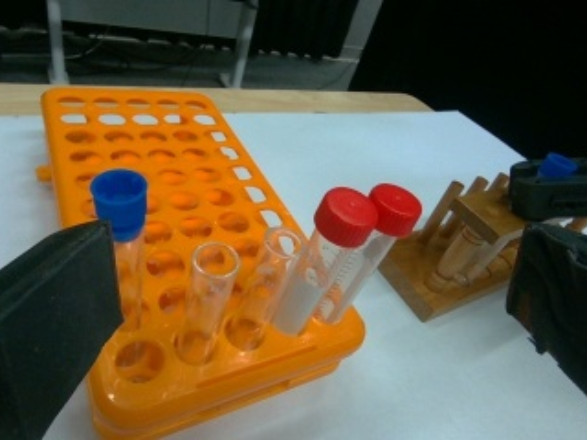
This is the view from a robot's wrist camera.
**Question:** Splitting the image down the middle, would the right piece hold less or more of the blue cap at (120, 186) than the left piece?
[A] more
[B] less
**Answer:** [B]

**Question:** If the blue cap at (120, 186) were slid straight up to the top edge of the photo, would it still be in the left half?
[A] yes
[B] no
**Answer:** [A]

